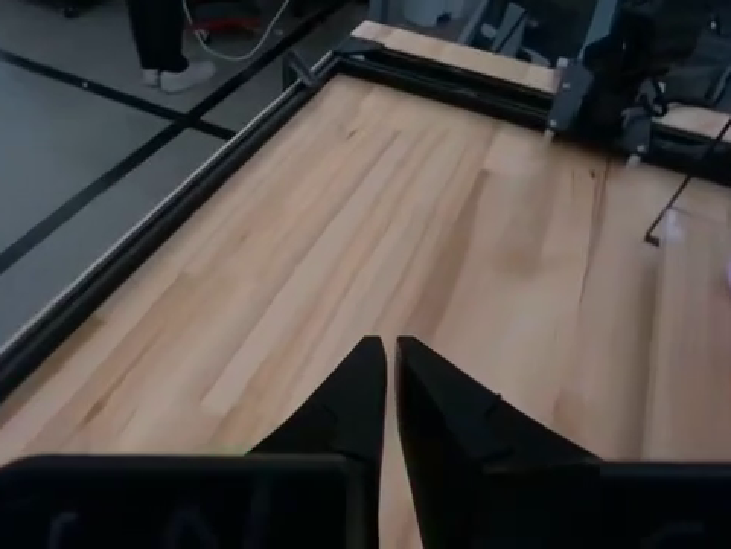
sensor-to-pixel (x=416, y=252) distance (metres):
0.504
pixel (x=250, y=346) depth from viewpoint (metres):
0.413
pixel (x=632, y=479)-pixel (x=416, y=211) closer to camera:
pixel (x=632, y=479)
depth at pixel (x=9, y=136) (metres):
1.987
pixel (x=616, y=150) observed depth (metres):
0.639
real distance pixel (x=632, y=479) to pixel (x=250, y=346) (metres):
0.398
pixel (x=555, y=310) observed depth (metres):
0.469
